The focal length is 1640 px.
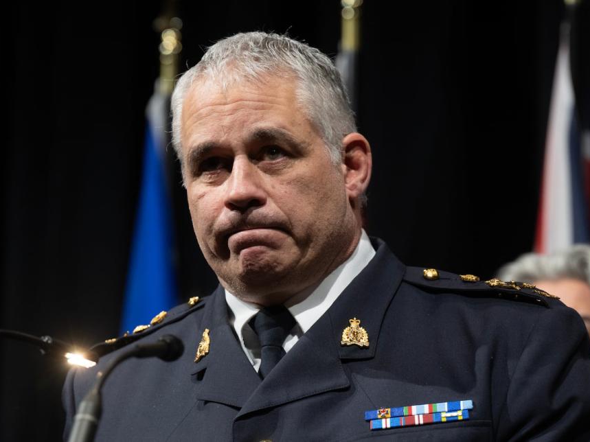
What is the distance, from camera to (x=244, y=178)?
3369 millimetres

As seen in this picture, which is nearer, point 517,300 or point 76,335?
point 517,300

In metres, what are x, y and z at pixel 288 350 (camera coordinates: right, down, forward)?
(-0.01, 0.27, 3.40)

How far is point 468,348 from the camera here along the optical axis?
323 cm

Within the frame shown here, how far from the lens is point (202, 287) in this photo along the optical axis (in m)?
7.49

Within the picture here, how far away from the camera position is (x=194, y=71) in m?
3.86

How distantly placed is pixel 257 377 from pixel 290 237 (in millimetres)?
300

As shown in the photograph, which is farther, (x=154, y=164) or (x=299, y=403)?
(x=154, y=164)

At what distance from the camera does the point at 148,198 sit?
7.91 meters

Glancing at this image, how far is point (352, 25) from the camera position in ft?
24.9

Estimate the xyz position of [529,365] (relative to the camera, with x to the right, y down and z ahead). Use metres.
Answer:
(0.43, 0.27, 3.02)

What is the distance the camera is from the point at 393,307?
11.6 ft

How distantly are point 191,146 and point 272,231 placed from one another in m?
0.35

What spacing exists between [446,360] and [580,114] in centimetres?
410

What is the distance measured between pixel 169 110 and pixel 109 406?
4276 millimetres

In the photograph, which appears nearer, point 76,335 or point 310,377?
point 310,377

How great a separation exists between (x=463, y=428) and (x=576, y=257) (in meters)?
3.41

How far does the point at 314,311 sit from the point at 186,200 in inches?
180

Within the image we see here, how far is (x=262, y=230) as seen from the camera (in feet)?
11.0

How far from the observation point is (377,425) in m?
3.04

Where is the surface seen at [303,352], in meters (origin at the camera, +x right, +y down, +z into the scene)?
(0.02, 0.26, 3.28)
